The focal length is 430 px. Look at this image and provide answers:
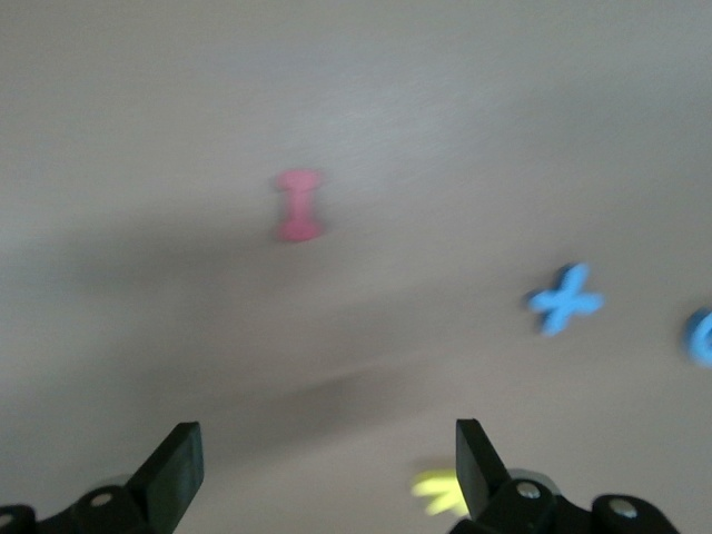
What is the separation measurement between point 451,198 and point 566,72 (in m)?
0.086

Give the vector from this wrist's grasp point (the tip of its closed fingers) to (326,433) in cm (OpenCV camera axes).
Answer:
(-0.6, 2.7, 6.3)

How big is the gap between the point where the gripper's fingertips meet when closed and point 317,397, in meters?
0.061

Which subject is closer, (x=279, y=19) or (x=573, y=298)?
(x=279, y=19)

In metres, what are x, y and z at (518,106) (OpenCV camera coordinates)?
(0.080, -0.081, 0.214)

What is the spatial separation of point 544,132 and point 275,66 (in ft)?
0.448

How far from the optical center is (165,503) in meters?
0.119

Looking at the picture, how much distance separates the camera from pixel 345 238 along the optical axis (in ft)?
0.694

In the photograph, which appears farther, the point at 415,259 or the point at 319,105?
the point at 415,259

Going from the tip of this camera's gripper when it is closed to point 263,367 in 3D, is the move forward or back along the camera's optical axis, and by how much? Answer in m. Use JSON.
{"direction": "forward", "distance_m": 0.052}

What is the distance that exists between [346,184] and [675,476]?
27.3 centimetres

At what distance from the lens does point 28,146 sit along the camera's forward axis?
183 mm

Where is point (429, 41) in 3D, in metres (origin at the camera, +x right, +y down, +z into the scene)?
(0.034, -0.107, 0.202)

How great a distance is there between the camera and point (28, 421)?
0.202 metres

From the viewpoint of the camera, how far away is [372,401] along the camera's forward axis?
0.228m

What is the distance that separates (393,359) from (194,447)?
11.3cm

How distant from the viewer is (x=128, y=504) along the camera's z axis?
3.96 inches

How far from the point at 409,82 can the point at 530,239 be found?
10.1 centimetres

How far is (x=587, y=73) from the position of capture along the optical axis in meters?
0.216

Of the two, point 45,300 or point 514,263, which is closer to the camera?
point 45,300

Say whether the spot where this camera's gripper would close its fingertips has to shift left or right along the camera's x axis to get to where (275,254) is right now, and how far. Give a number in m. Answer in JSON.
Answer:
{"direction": "left", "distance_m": 0.029}

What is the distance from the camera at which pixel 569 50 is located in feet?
0.698

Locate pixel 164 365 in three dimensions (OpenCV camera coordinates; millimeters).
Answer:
(-94, 47, 208)

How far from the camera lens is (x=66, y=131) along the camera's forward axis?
0.185 metres

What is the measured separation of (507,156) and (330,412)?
0.160 m
